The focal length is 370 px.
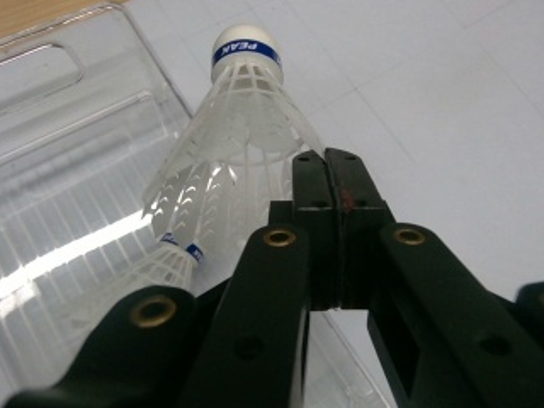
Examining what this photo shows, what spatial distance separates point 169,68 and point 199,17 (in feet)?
0.168

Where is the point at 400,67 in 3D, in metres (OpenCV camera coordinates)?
(0.102, -0.109, 0.285)

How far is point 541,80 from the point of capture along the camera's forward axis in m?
0.288

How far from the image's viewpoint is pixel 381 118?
0.271 metres

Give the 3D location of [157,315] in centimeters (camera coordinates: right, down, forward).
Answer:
(-1.9, 1.8, 6.3)

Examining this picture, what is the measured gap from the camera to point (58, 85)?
0.267 m

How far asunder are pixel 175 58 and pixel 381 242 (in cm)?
25.0

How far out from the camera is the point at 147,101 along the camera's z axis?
0.267 m

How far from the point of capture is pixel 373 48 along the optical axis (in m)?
0.289

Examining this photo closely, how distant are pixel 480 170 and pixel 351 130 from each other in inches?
4.00

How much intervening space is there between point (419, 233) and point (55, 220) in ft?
0.760

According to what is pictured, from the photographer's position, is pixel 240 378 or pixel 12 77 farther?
pixel 12 77

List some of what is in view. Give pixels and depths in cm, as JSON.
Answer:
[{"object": "tray", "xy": [21, 170], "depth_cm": 24.9}]

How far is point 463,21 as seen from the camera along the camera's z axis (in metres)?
0.301

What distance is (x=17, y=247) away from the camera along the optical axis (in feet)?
0.770

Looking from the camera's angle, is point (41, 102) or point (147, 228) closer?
point (147, 228)

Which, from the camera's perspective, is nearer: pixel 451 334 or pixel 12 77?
pixel 451 334

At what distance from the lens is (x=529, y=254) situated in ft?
0.803
